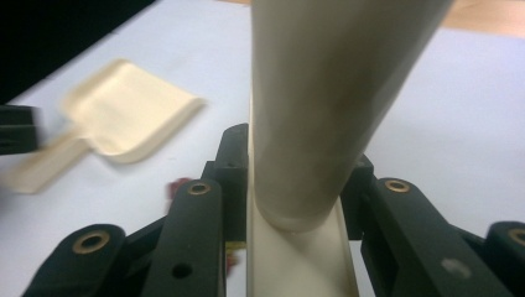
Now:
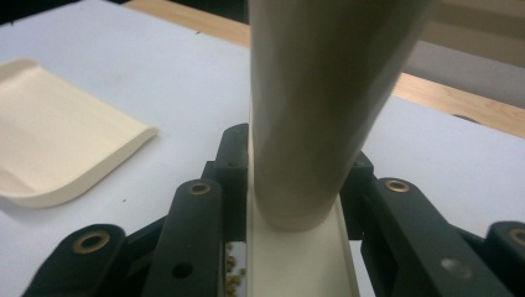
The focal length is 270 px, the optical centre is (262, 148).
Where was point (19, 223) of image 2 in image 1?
[115, 173]
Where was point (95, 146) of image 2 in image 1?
[161, 118]
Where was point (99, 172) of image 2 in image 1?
[160, 136]
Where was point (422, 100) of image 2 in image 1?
[511, 28]
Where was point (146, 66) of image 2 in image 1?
[202, 47]
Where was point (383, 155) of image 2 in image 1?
[424, 101]
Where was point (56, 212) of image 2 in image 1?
[135, 166]
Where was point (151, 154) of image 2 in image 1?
[199, 120]
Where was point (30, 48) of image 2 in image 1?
[126, 50]
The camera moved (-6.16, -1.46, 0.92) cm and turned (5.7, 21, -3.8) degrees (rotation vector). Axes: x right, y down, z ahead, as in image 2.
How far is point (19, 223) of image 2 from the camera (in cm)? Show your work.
In image 1: (115, 173)
Lens distortion: small
With the camera's turn undone = (115, 173) rotated by (-5.7, -21, 3.8) degrees = (-62, 197)
Shift in x = -62 - 19 = -81 px
Pixels from centre = -62 - 262 = -324 px
Depth = (focal length × move right - pixels from centre × move ahead) / shift = (270 × (-6.16) - (-324) × 0.92) / (-81) = (-1663.2 - (-298.08)) / (-81) = -1365.12 / (-81) = 16.9 cm
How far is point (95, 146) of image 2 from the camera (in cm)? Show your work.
In image 1: (161, 118)
Lens distortion: small
With the camera's turn undone = (161, 118) rotated by (-5.7, -21, 3.8) degrees = (27, 129)
Shift in x = 27 - 95 = -68 px
Pixels from centre = 27 - 262 = -235 px
Depth = (focal length × move right - pixels from centre × move ahead) / shift = (270 × (-6.16) - (-235) × 0.92) / (-68) = (-1663.2 - (-216.2)) / (-68) = -1447 / (-68) = 21.3 cm
